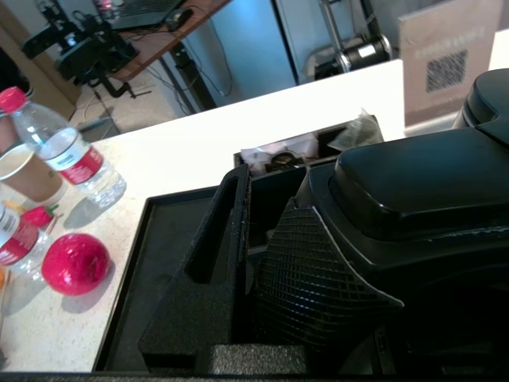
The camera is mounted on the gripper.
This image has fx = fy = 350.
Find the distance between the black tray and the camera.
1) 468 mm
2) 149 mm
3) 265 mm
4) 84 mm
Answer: 1
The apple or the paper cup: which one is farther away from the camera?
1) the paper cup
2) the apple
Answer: 1
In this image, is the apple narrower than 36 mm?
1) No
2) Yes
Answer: 1
